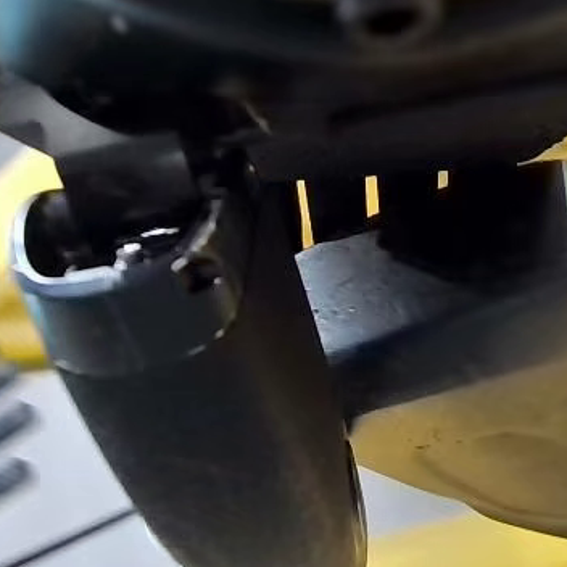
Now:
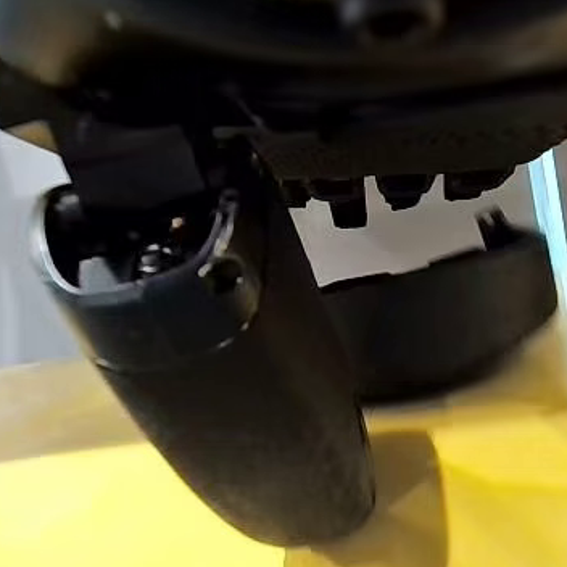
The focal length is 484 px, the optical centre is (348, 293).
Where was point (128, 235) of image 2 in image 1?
on the gripper
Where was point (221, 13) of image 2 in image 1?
on the gripper
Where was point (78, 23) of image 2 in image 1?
on the gripper
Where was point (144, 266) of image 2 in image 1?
on the gripper
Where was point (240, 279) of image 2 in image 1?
on the gripper
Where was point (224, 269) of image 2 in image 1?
on the gripper
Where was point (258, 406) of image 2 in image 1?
on the gripper
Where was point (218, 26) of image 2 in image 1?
on the gripper
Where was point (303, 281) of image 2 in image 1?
on the gripper
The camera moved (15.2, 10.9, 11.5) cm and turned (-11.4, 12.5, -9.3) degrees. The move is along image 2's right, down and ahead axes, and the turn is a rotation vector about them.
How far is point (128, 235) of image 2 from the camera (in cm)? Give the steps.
In image 1: it moves with the camera, so can't triangulate
Estimated depth ≈ 6.2 cm
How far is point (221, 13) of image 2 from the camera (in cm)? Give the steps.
In image 1: it moves with the camera, so can't triangulate
Estimated depth ≈ 4.7 cm
